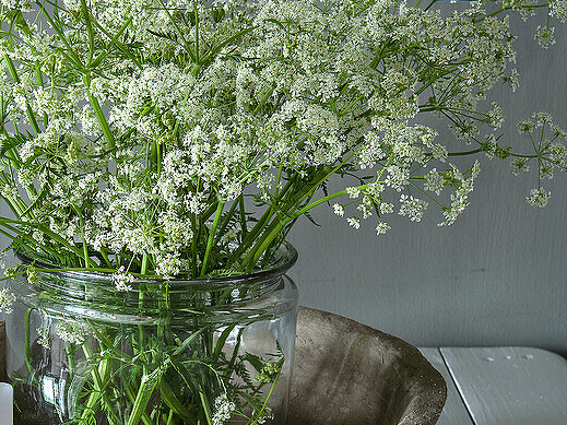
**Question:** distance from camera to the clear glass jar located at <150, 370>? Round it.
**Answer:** Around 105 cm.

